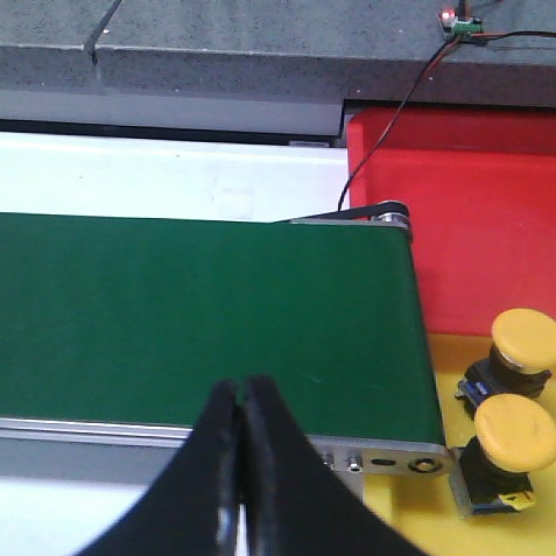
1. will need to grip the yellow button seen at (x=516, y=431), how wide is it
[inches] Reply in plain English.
Measured across, the yellow button seen at (x=516, y=431) comes to 1.4 in.
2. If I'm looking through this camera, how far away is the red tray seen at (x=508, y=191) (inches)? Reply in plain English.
The depth of the red tray seen at (x=508, y=191) is 19.5 in.
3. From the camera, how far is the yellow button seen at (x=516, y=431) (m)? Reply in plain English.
The depth of the yellow button seen at (x=516, y=431) is 0.266 m.
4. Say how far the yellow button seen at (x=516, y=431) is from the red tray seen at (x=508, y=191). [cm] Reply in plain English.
The straight-line distance between the yellow button seen at (x=516, y=431) and the red tray seen at (x=508, y=191) is 28.8 cm.
